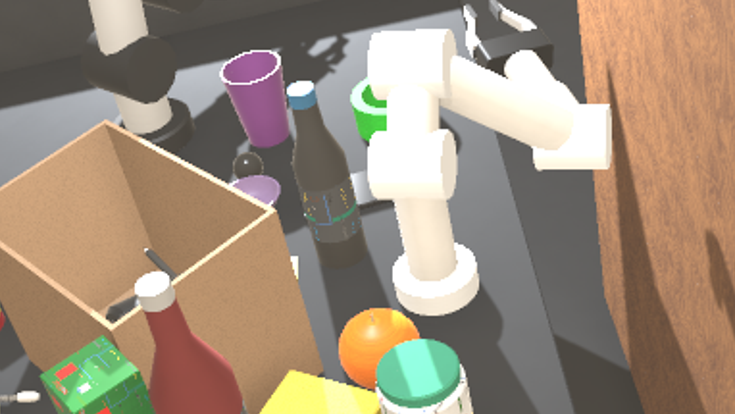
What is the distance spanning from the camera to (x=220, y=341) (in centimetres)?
116.8

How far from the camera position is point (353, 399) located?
1199 mm

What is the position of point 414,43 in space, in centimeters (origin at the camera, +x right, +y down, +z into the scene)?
(4.5, -16.2, 122.6)

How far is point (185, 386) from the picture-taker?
101.0 centimetres

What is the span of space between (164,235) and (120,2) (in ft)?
1.13

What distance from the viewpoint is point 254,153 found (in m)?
1.64

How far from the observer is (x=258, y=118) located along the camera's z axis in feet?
5.28

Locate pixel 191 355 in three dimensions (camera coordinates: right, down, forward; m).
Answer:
(-0.147, 0.124, 1.008)

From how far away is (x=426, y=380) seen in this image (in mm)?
1121

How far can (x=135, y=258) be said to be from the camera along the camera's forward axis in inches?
56.89

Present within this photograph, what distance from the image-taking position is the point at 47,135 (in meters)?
1.78

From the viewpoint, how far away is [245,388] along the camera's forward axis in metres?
1.22

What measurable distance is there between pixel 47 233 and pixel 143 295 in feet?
1.37

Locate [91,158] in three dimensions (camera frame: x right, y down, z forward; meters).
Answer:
(-0.310, -0.054, 1.349)
